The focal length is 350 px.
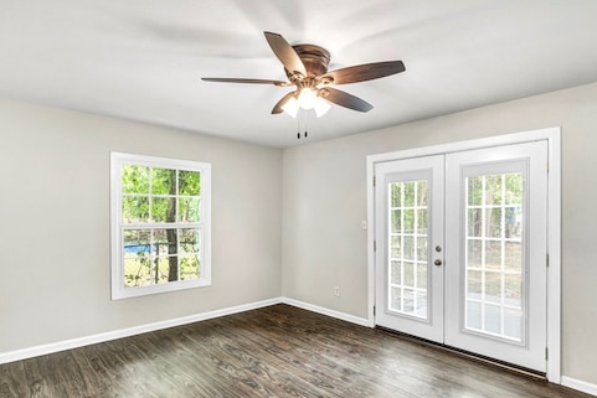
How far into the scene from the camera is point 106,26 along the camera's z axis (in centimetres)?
209

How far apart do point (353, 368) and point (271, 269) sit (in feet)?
8.33

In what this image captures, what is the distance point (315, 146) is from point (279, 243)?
1.61 meters

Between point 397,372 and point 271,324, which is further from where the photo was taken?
point 271,324

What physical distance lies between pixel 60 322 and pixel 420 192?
3.95m

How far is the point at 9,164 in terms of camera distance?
3402 millimetres

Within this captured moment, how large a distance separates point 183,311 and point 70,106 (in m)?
2.58

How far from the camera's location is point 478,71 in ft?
8.17

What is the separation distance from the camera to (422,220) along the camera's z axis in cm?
366

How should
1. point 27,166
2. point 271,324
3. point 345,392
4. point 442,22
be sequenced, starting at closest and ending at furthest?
point 442,22, point 345,392, point 27,166, point 271,324

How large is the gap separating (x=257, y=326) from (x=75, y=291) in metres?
1.98

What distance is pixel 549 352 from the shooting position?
8.78 feet

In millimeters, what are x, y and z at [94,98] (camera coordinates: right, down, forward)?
(-1824, -892, 3337)

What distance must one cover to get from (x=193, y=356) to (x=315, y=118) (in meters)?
2.76

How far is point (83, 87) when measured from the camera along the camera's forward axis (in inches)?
120

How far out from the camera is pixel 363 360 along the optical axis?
3159 millimetres

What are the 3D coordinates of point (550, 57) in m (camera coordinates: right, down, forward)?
(1.66, -0.93, 2.24)

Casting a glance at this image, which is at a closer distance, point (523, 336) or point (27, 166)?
point (523, 336)

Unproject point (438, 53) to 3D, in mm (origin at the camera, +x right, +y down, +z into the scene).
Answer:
(918, -936, 2264)

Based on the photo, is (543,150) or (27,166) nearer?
(543,150)

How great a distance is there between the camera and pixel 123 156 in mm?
4050

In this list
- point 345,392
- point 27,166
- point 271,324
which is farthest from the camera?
point 271,324

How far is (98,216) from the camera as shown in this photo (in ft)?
12.6
